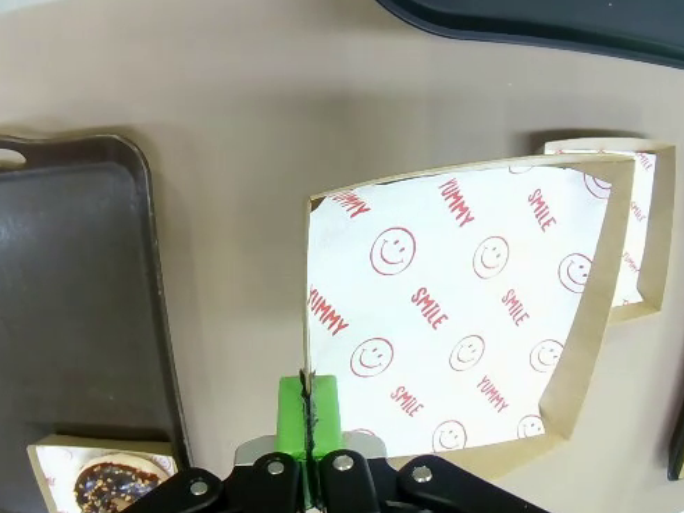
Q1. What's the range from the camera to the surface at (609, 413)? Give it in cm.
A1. 44.0 centimetres.

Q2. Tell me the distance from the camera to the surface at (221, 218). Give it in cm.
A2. 34.7 centimetres.

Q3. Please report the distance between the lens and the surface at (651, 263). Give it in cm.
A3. 38.2 centimetres.

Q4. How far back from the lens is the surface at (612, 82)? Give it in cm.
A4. 35.2 centimetres.

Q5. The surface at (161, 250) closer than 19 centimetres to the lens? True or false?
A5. False.

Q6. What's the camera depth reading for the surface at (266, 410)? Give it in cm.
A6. 39.2 centimetres.

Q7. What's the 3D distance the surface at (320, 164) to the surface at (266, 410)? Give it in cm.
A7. 20.0 centimetres.

